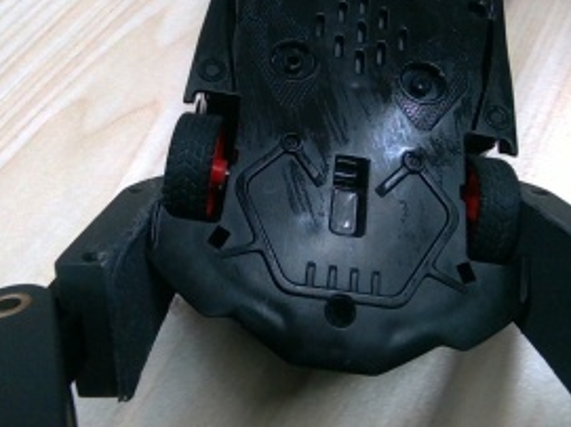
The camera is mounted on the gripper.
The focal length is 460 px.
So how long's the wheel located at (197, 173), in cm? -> About 1.8 cm.
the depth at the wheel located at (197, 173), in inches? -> About 2.9 in.
